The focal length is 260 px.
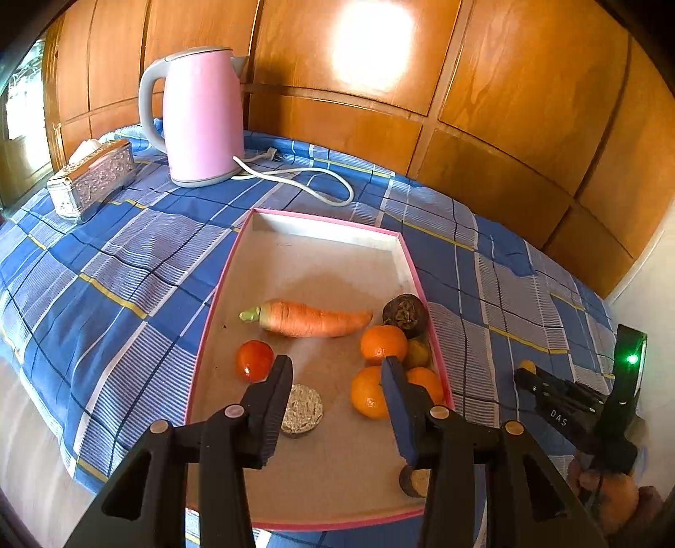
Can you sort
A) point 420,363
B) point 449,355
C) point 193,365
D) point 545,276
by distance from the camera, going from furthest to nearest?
1. point 545,276
2. point 449,355
3. point 420,363
4. point 193,365

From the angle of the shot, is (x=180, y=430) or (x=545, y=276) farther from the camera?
(x=545, y=276)

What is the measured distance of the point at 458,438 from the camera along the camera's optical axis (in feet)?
0.201

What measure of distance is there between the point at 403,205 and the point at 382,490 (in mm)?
411

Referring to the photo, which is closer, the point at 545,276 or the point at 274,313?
the point at 274,313

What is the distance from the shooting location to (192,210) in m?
0.321

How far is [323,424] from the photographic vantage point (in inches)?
6.91

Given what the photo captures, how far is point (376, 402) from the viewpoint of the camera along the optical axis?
0.166 meters

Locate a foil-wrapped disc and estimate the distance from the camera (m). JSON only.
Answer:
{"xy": [303, 410], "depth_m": 0.154}

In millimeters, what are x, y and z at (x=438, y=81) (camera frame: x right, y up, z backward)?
(192, 393, -331)

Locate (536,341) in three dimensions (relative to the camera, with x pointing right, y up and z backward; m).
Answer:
(0.294, -0.070, -0.290)

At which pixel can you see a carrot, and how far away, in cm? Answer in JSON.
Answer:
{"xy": [312, 319], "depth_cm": 20.8}

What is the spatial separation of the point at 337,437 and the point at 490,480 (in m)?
0.135

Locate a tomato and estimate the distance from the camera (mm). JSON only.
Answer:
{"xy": [254, 361], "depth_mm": 175}

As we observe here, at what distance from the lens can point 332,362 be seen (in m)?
0.212

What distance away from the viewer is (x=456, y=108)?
14.13 inches

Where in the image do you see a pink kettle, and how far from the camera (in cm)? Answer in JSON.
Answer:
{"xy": [198, 118], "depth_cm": 28.9}

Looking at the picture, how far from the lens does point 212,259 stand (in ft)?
0.870

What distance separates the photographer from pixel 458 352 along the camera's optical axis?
0.249 meters

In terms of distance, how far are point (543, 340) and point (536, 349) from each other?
0.032 meters

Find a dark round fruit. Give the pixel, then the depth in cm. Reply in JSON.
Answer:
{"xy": [406, 315], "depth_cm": 22.7}

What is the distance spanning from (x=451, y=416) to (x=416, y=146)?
51.6cm

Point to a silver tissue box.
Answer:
(93, 179)
